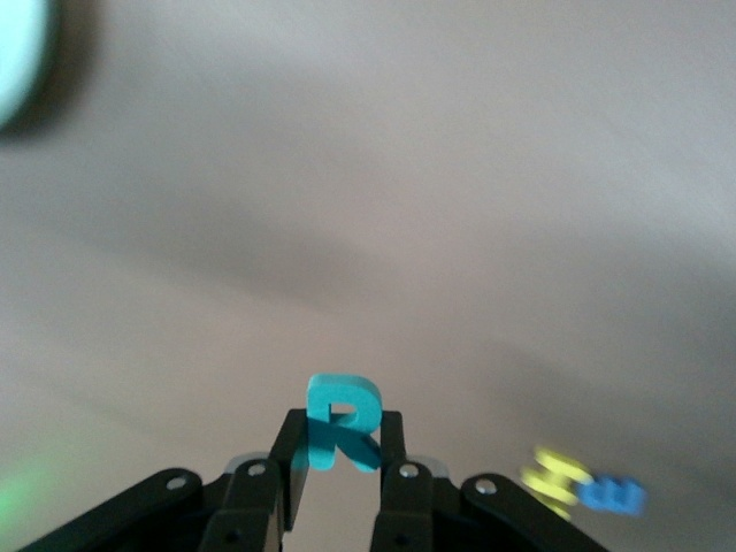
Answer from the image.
Input: Between the green plate near (21, 56) and the point at (192, 87), how far is it in inches? Leave out the unit.
Output: 4.2
Input: From the camera's viewpoint, is the point at (261, 384) closer in than the point at (192, 87)? Yes or no?
Output: no
Input: Camera distance of the green plate near (21, 56) in inches? Leave out the unit.
Output: 10.5
Input: In this picture, how far from the camera is the point at (646, 307) in inches? Leave out the unit.
Output: 10.3
